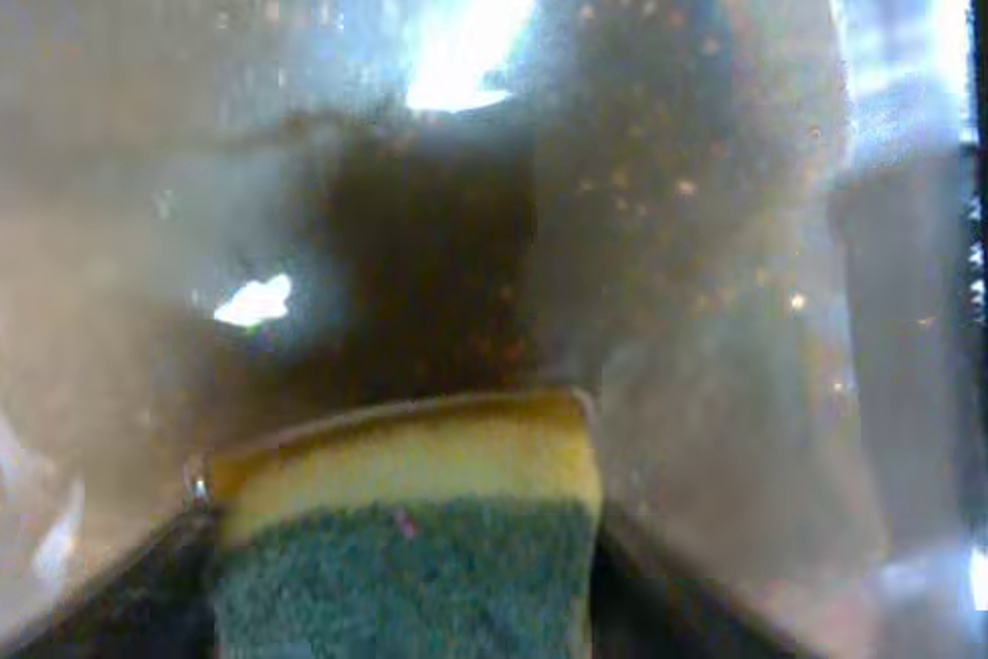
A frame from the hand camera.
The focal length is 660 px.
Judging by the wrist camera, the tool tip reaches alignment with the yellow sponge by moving up.
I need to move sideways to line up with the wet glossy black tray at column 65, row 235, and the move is 5 centimeters left.
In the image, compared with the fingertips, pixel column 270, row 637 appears lower.
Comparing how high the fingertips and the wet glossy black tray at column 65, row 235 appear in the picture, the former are lower.
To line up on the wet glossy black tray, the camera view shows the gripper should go up.
